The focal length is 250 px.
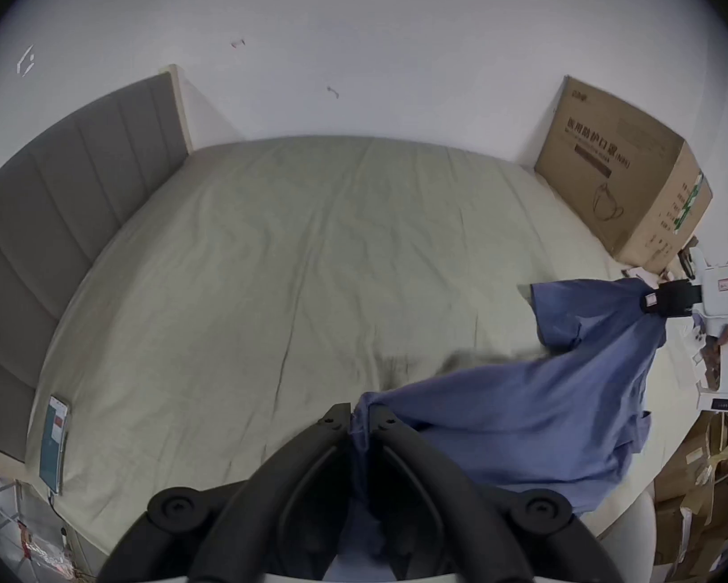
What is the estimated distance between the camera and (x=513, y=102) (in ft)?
2.328

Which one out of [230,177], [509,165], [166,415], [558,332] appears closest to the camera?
[166,415]

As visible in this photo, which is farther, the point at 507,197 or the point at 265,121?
the point at 265,121

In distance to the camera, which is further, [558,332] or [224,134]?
[224,134]

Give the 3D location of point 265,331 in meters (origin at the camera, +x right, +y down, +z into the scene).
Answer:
(-0.130, 0.052, 0.318)

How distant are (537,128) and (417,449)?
1275mm

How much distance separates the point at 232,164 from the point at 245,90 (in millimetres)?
335

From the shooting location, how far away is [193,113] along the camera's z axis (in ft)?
2.192

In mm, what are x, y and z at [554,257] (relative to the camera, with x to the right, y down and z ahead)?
(445, -82, 486)

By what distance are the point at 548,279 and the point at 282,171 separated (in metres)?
0.688

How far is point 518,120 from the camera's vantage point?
30.20 inches

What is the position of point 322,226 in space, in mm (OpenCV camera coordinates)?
(-78, -121, 462)

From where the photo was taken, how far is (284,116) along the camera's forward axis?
76.2 cm

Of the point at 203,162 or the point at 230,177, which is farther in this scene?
the point at 203,162

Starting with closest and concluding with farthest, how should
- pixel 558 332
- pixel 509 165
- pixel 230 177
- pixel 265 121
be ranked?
pixel 558 332 < pixel 230 177 < pixel 265 121 < pixel 509 165

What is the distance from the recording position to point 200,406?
0.799 feet

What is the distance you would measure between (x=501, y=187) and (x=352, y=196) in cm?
49.1

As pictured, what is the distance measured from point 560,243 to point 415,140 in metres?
0.647

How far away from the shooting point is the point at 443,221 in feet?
1.659

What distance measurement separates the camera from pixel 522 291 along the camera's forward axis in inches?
15.87

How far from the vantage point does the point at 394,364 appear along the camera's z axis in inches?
11.98

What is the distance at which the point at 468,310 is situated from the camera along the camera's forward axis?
1.200ft

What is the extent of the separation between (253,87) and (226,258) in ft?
2.398
